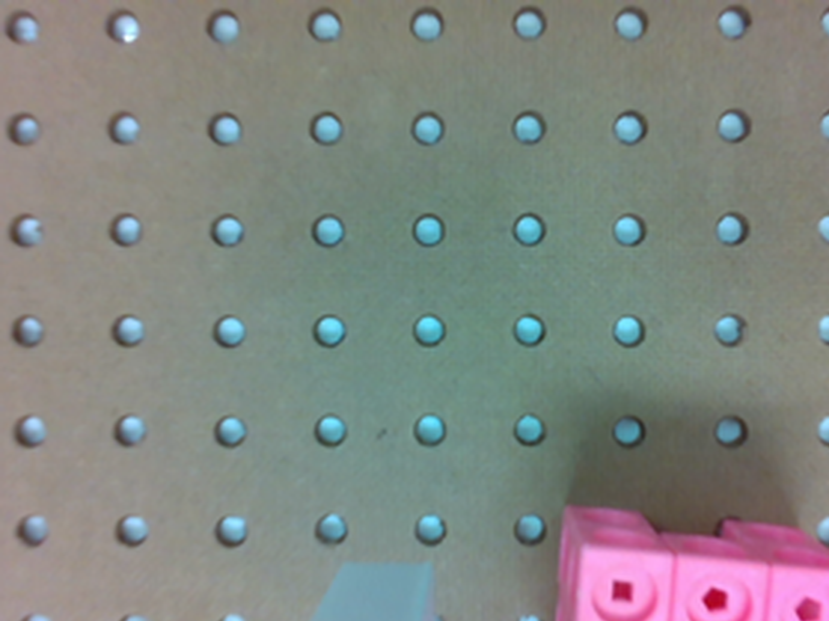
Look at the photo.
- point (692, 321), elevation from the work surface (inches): 0
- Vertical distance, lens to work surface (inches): 7
